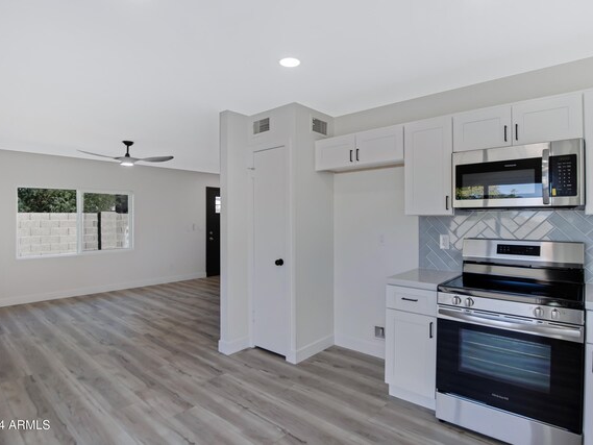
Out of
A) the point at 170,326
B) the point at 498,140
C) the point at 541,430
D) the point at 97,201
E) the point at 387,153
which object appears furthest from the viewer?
the point at 97,201

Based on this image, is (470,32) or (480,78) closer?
(470,32)

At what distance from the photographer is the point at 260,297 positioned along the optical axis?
3.77 m

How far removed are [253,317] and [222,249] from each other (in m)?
0.84

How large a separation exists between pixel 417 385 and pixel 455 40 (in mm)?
2472

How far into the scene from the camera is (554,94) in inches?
97.2

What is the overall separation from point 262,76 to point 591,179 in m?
2.47

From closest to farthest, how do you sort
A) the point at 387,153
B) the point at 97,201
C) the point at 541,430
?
1. the point at 541,430
2. the point at 387,153
3. the point at 97,201

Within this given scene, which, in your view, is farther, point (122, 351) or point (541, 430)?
point (122, 351)

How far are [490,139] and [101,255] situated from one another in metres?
6.93

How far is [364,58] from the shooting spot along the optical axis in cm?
247

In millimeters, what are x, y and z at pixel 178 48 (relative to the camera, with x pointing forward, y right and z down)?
(2379, -806, -1196)

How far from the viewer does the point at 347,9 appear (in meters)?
1.89

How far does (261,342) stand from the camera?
12.3 feet

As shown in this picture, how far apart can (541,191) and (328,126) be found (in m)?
2.20

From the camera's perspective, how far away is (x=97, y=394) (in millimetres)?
2916

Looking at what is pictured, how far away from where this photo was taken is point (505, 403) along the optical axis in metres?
2.13

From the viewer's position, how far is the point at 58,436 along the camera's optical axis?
2381 millimetres

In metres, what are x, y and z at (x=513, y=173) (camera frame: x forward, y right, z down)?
(2.38, 1.55, -0.35)

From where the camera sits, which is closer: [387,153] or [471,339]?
[471,339]

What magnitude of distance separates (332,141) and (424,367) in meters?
2.21

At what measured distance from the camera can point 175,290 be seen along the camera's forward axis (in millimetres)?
6999

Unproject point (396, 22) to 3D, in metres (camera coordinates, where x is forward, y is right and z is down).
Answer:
(2.01, 0.60, -1.19)
